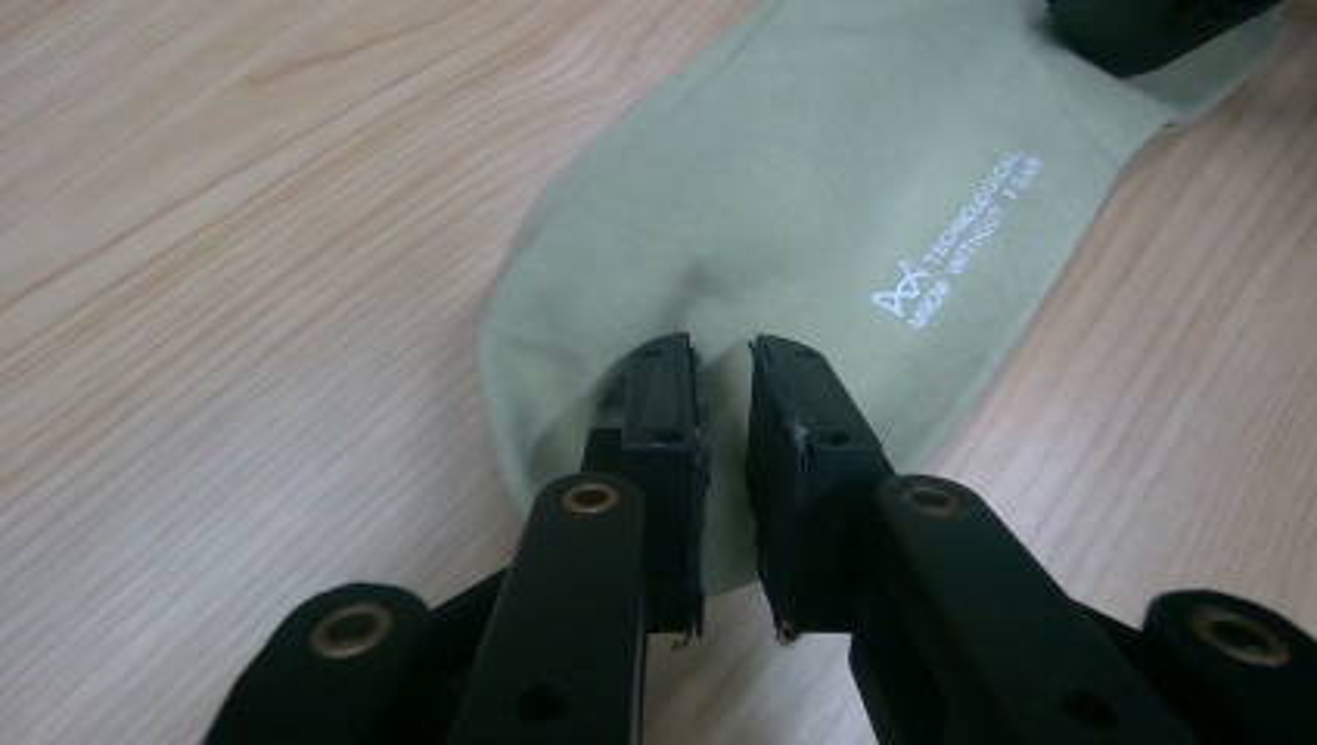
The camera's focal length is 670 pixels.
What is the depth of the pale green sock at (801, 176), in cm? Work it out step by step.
Physical span: about 8.3 cm
Endpoints: (681, 76), (1008, 348)
Apparent span = sqrt((1008 - 681)^2 + (348 - 76)^2) = 425 px
Depth = focal length * physical span / apparent span = 670 * 8.3 / 425 = 13.1 cm
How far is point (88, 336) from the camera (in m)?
0.111
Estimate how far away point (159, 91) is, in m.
0.127
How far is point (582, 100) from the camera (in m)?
0.135
